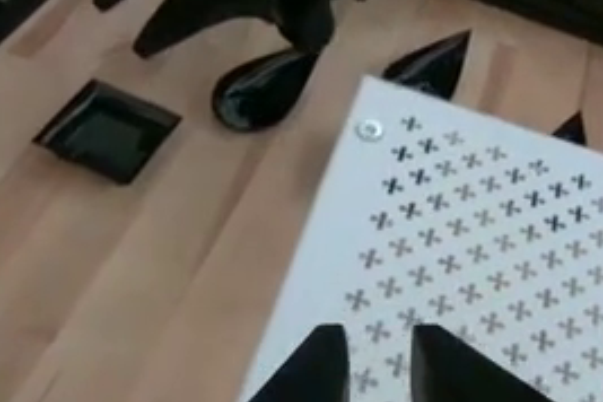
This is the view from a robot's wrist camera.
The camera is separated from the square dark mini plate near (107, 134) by 42.6 centimetres.
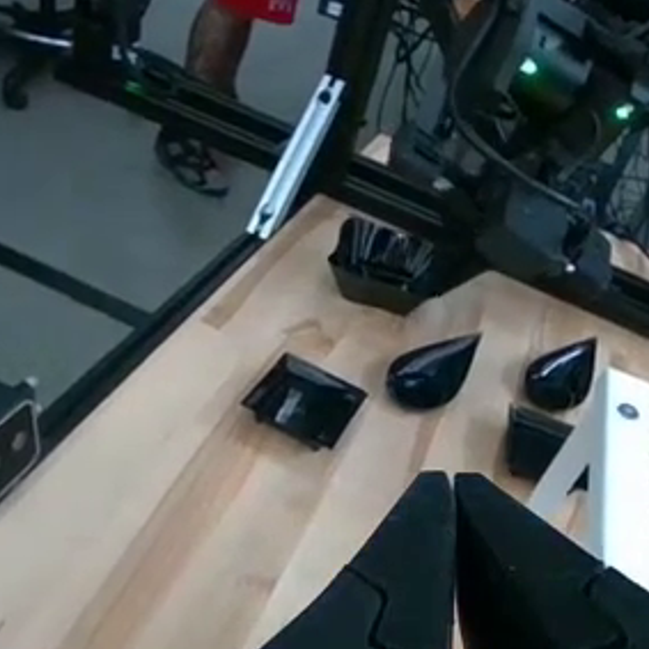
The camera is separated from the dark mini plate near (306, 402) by 46.6 centimetres.
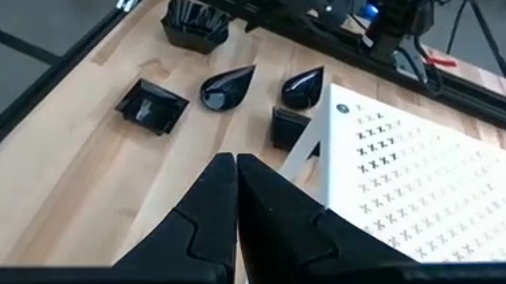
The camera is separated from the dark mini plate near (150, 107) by 46.4 centimetres.
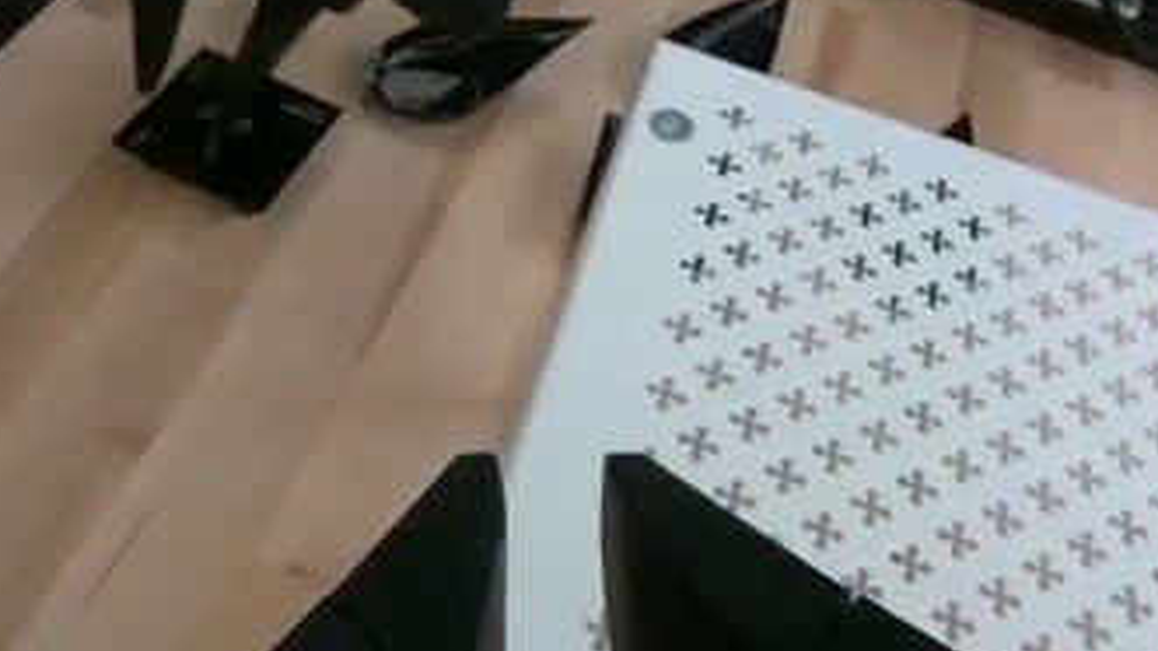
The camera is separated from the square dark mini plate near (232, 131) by 42.2 centimetres.
